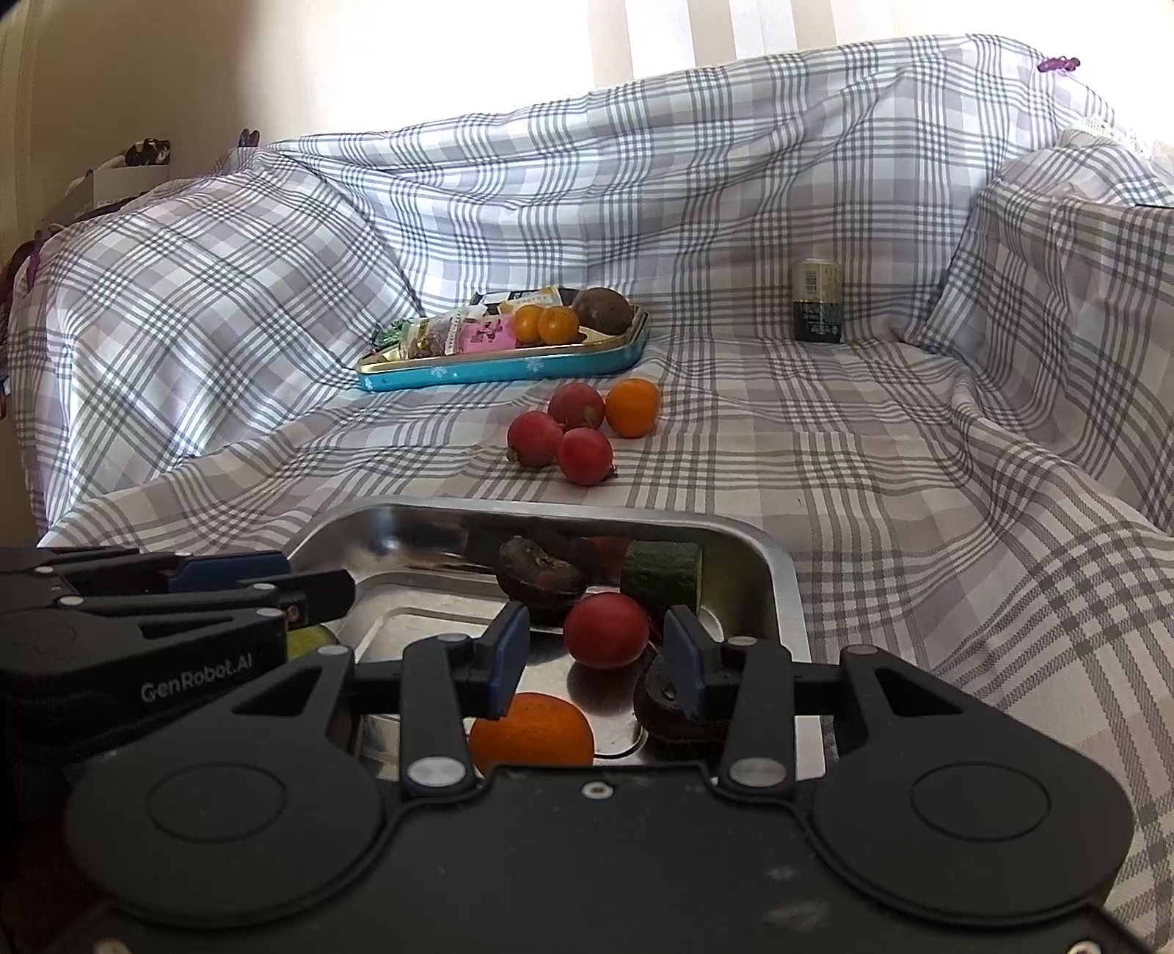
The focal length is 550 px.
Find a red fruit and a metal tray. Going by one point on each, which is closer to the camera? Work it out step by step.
Red fruit: pixel (605, 630), depth ~ 21.5 cm
Metal tray: pixel (417, 558), depth ~ 28.9 cm
Compare the depths: 21.5 < 28.9
Closer to the camera: red fruit
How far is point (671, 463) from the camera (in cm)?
33.9
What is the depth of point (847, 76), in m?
0.449
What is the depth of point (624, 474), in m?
0.331
